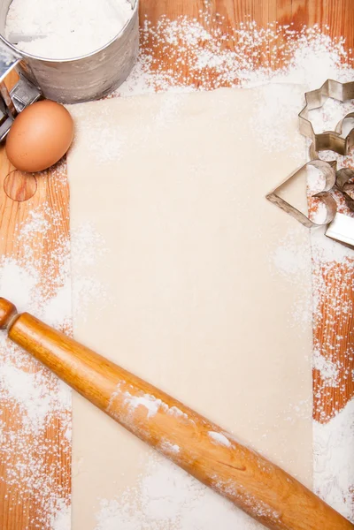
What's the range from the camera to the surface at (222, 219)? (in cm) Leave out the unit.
62.8
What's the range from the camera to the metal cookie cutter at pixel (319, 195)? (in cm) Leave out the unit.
64.0
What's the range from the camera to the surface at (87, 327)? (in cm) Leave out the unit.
62.1
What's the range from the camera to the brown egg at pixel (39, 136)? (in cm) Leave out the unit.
59.9
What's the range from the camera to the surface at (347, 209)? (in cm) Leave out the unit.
64.5
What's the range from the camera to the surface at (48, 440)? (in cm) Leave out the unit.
62.8
